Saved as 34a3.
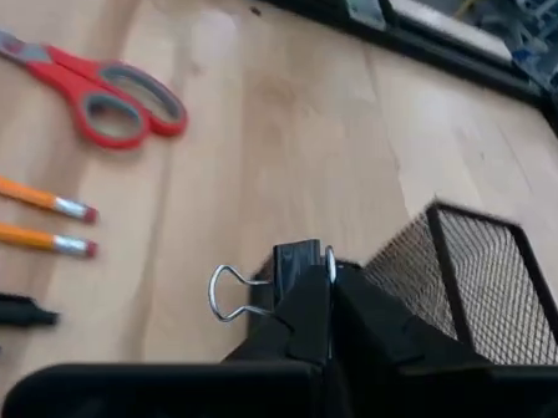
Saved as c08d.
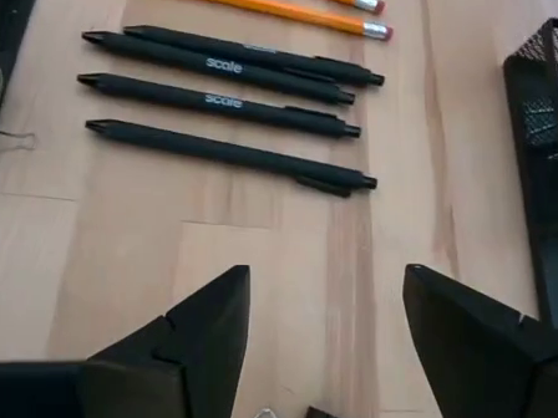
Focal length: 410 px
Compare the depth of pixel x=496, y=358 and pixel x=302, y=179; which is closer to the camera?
Pixel x=496, y=358.
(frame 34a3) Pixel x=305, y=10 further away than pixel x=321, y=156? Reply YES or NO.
YES.
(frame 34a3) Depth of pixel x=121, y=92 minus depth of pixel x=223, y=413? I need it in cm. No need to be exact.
23 cm.
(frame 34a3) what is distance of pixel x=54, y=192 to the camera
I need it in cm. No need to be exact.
22 cm.
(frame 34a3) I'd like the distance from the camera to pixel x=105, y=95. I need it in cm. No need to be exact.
25 cm.
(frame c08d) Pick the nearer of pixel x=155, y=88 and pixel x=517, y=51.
Pixel x=155, y=88.
